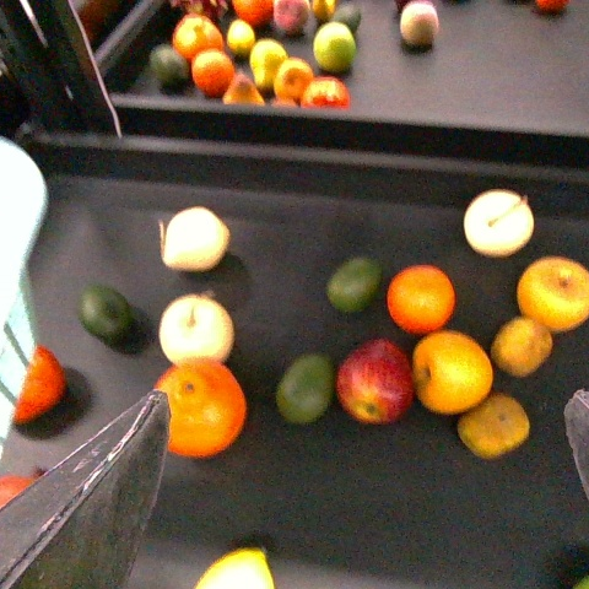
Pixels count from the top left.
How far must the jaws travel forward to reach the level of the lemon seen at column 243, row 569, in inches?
About 6.4 inches.
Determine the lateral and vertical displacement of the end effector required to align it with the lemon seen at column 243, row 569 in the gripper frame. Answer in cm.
7.6 centimeters to the left; 33.2 centimeters down.
